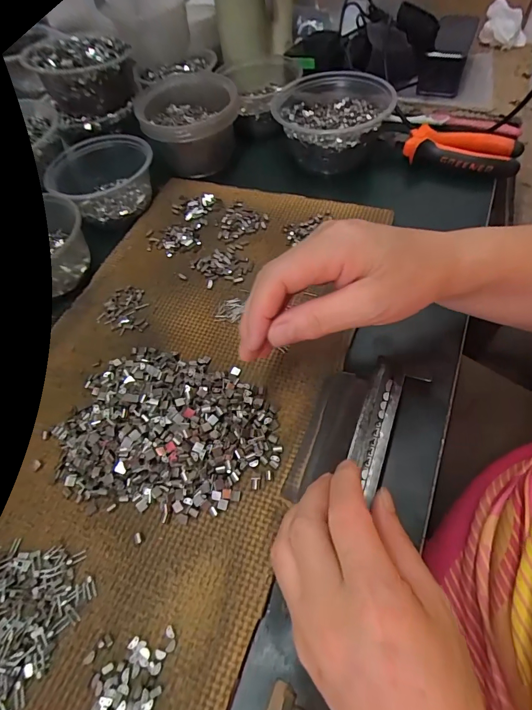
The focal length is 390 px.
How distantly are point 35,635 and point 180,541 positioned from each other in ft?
0.303

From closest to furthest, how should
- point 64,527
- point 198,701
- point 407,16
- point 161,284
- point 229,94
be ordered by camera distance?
point 198,701 → point 64,527 → point 161,284 → point 229,94 → point 407,16

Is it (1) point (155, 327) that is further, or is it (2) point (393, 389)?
(1) point (155, 327)

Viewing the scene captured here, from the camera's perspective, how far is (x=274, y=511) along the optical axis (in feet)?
0.834

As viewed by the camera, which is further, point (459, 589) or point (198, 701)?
point (459, 589)

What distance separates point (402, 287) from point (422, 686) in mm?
180

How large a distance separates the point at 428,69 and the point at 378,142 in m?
0.130

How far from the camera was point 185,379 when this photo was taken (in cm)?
29.3

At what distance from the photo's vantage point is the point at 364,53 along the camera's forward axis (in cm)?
55.8

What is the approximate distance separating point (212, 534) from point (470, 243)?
0.245 m

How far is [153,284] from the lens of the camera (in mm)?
378

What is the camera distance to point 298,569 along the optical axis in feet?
0.643

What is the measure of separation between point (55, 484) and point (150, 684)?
14.0 cm

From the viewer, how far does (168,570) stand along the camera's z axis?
0.792 feet

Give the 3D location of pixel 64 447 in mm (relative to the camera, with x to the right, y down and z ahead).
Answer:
(-148, 68, 289)

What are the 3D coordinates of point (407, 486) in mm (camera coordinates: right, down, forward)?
(96, 89, 265)

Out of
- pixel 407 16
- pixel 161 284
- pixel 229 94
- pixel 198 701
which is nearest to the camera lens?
pixel 198 701

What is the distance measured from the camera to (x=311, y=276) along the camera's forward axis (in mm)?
210

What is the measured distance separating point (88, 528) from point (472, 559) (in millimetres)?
276

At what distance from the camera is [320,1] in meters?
0.701

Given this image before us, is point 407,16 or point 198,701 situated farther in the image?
point 407,16

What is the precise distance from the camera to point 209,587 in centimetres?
23.4

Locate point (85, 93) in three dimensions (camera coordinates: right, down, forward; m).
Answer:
(-0.209, -0.301, 0.452)
